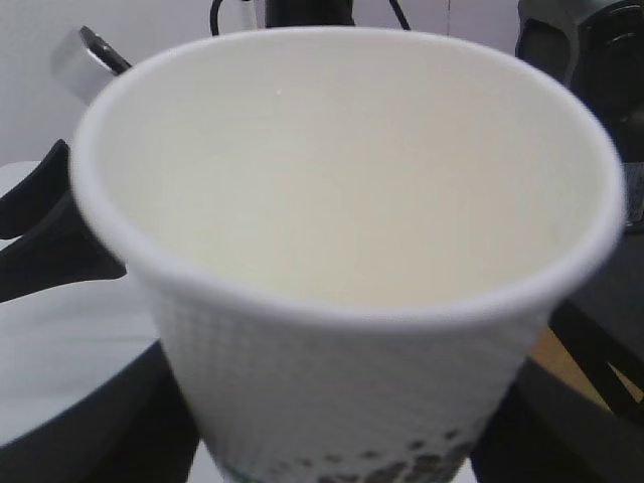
- What is the distance between the camera and the surface at (68,328)? Tell me briefly.
- Roughly 36.8cm from the viewpoint.
- Work out how far the surface at (193,428) is from the camera's viewpoint. Answer in a sentence.
- It's 9.9cm away.
- Compute the depth of the surface at (48,439) in camera coordinates. Tell me briefly.
- Somewhere near 6.8cm.
- Identify whichever of the surface at (140,457) and the surface at (5,144) lies farther from the camera. Answer in a sentence.
- The surface at (5,144) is the more distant one.
- Tell me how far it is between the surface at (193,428) and the surface at (546,380). Answer in a sentence.
- They're about 6.6cm apart.
- Distance between the surface at (48,439) and the surface at (5,144) please
Answer in a sentence.
- They're about 69.2cm apart.
